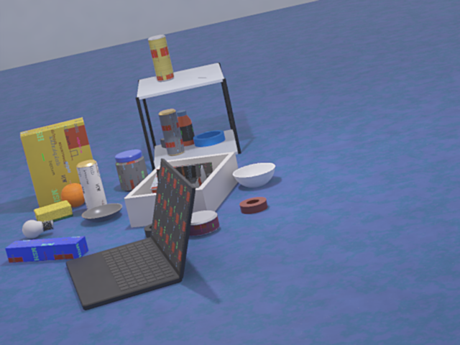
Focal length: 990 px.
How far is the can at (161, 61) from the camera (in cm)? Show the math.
True span ≈ 13.4 cm
Endpoints: (156, 36), (166, 80)
Span in pixels = √((166 - 156)² + (80 - 36)²) = 45 px
Depth = focal length × true span / span in pixels = 990 × 13.4 / 45 = 294.8 cm
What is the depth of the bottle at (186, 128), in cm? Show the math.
True span ≈ 11.1 cm
Endpoints: (182, 110), (190, 145)
Span in pixels = √((190 - 182)² + (145 - 110)²) = 36 px
Depth = focal length × true span / span in pixels = 990 × 11.1 / 36 = 305.2 cm
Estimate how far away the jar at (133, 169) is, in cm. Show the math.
True span ≈ 7.6 cm
Endpoints: (118, 173), (145, 167)
Span in pixels = √((145 - 118)² + (173 - 167)²) = 28 px
Depth = focal length × true span / span in pixels = 990 × 7.6 / 28 = 268.7 cm
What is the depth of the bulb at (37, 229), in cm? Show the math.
True span ≈ 7.7 cm
Endpoints: (22, 229), (54, 229)
Span in pixels = 54 - 22 = 32 px
Depth = focal length × true span / span in pixels = 990 × 7.7 / 32 = 238.2 cm
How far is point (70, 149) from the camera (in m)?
2.692
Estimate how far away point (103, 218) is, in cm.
247.3
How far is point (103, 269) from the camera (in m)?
2.122
